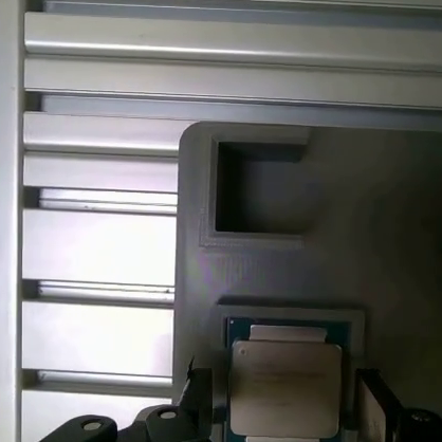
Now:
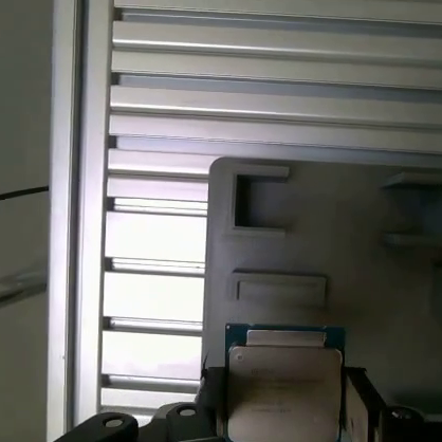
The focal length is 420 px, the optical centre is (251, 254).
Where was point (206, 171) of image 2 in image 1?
[176, 146]
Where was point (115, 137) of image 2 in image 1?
[35, 95]
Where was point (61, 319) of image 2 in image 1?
out of view
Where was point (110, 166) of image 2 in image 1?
[27, 139]
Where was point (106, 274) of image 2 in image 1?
[25, 304]
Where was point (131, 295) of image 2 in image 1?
[66, 336]
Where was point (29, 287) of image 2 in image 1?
hidden
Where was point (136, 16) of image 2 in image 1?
out of view
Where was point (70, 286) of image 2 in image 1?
out of view
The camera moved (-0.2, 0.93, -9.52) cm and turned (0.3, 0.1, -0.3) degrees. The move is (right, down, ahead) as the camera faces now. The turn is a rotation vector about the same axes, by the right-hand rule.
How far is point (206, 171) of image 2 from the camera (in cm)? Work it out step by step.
Same point in image 1: (176, 146)
Lens distortion: small
With the camera's turn undone = (176, 146) rotated by (-0.3, -0.1, 0.3) degrees = (176, 148)
Parallax in x = 176 - 206 = -30 px
Pixels from centre = 176 - 251 = -75 px
Depth = (focal length · move right - pixels from centre · move ahead) / parallax = (420 · (-0.2) - (-75) · (-9.52)) / (-30) = (-84 - 714) / (-30) = -798 / (-30) = 26.6 cm
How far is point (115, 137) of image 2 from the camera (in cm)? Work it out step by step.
Same point in image 1: (35, 95)
Lens distortion: small
With the camera's turn undone = (35, 95) rotated by (-0.3, -0.1, 0.3) degrees = (35, 96)
Parallax in x = 35 - 115 = -80 px
Pixels from centre = 35 - 251 = -216 px
Depth = (focal length · move right - pixels from centre · move ahead) / parallax = (420 · (-0.2) - (-216) · (-9.52)) / (-80) = (-84 - 2056.32) / (-80) = -2140.32 / (-80) = 26.8 cm
